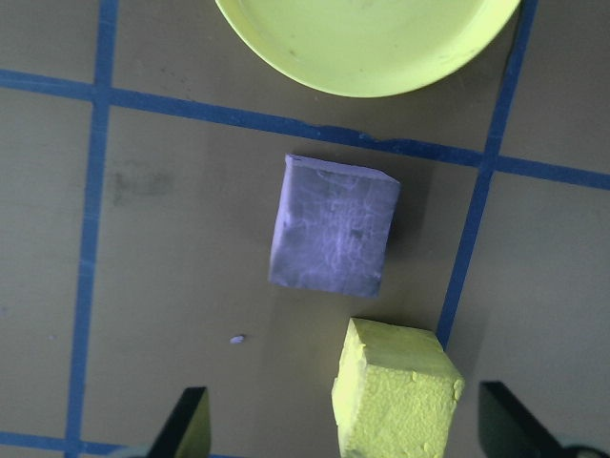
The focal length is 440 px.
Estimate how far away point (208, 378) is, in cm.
30.1
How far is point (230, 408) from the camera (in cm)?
30.8
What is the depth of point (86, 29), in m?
0.248
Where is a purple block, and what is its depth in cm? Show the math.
Position in the image: (334, 238)
Edge pixels: (276, 218), (388, 236)
Span in pixels = √((388 - 276)² + (236 - 218)²) = 113 px
Actual span ≈ 5.7 cm
Depth = focal length × actual span / span in pixels = 440 × 5.7 / 113 = 22.2 cm
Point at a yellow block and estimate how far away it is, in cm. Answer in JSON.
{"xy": [396, 395], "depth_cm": 23.7}
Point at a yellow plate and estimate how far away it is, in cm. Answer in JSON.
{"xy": [367, 39], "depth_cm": 25.4}
